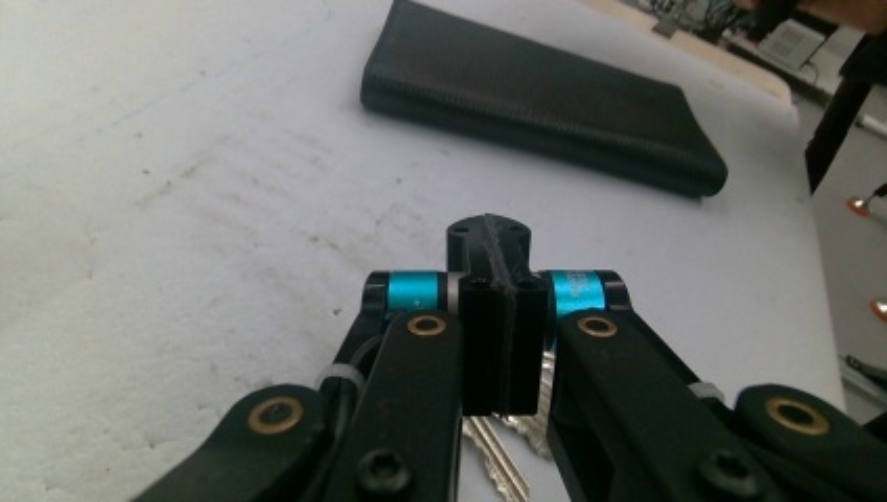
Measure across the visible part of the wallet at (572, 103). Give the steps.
Physical size ≈ 18.5 cm
Edges: (372, 50), (707, 140)
Size in pixels = √((707 - 372)² + (140 - 50)²) = 347 px
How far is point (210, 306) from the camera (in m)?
0.139
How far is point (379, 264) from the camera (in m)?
0.165
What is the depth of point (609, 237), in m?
0.206
